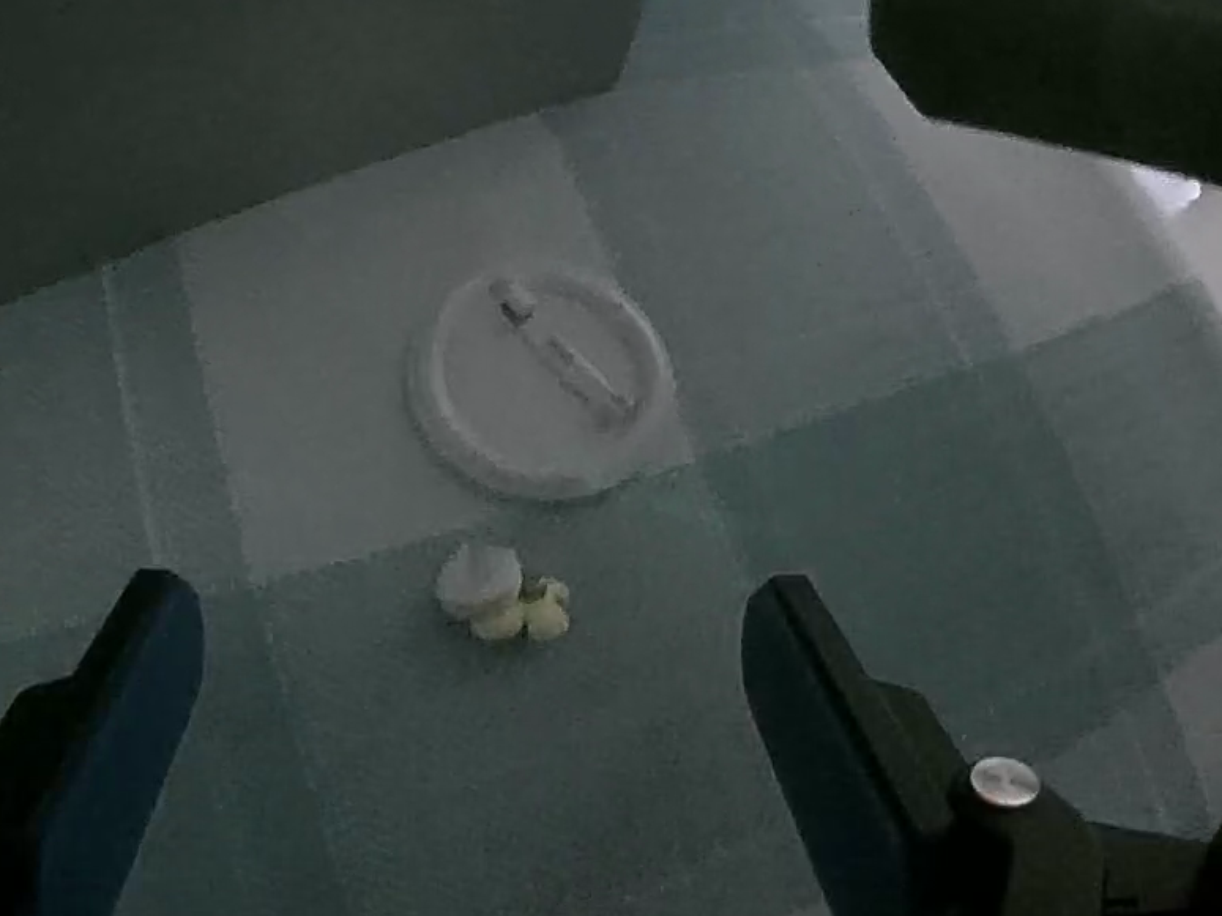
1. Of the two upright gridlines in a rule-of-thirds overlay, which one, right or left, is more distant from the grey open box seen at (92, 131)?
Right
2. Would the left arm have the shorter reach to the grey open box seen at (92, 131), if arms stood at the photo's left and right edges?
Yes
